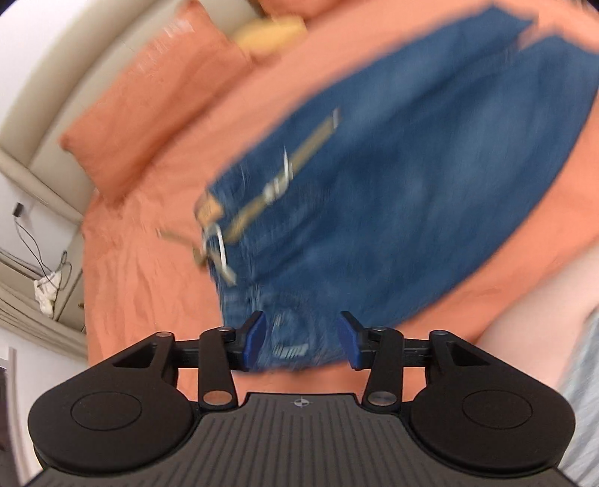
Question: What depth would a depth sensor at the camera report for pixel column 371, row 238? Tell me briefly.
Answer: Approximately 273 mm.

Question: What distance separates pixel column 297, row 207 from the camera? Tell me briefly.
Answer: 310 mm from the camera.

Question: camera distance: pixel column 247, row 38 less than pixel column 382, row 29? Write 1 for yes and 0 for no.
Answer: 0

